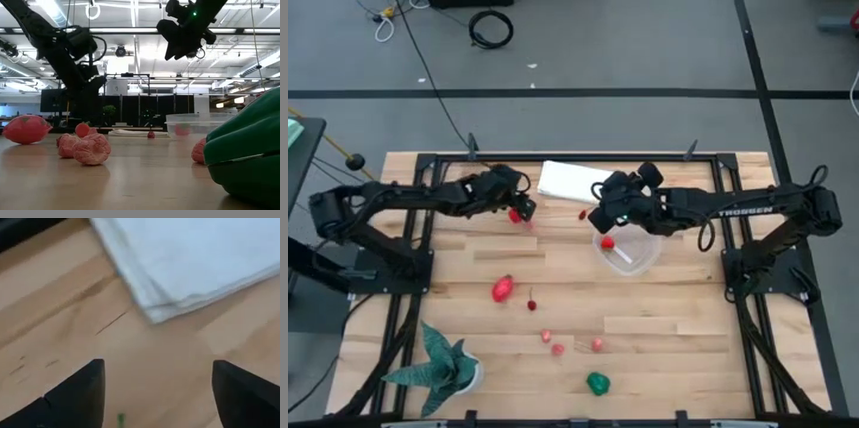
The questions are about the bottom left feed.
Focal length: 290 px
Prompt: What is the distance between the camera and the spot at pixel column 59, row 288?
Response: Roughly 0.199m.

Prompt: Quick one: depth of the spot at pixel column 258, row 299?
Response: The spot at pixel column 258, row 299 sits about 0.205m away.

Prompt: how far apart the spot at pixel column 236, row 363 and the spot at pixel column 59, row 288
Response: Approximately 0.127m.

